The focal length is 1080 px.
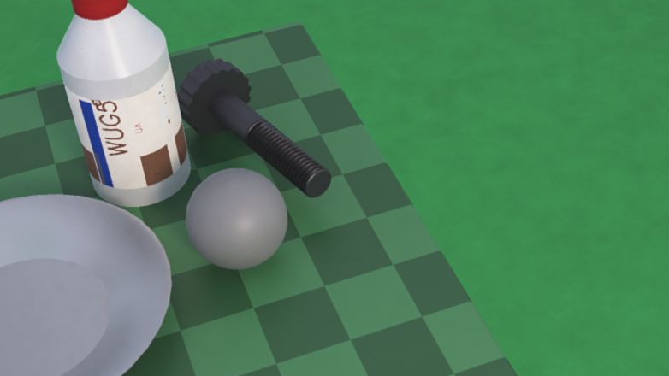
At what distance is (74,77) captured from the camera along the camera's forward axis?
59.5 cm

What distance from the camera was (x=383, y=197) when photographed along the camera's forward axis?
2.130 ft

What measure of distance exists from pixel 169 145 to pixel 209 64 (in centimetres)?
6.9

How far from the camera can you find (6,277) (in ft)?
2.012

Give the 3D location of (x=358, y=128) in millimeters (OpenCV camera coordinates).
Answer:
(15, -39, 698)

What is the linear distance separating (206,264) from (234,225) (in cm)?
5.3

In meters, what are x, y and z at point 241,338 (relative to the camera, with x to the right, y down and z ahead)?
(-0.050, 0.081, 0.576)

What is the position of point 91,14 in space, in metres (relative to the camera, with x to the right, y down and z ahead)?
(-0.130, -0.093, 0.579)

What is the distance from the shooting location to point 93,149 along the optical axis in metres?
0.631

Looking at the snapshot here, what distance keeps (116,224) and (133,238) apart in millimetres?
16

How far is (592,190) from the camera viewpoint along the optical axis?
6.138 feet

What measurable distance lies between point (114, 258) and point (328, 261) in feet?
0.399

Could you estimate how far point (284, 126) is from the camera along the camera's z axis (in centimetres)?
70.4

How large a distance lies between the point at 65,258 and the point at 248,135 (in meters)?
0.131

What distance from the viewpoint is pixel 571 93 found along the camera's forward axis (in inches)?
81.54

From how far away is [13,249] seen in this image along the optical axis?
0.624 m

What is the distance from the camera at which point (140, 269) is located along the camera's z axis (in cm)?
59.8
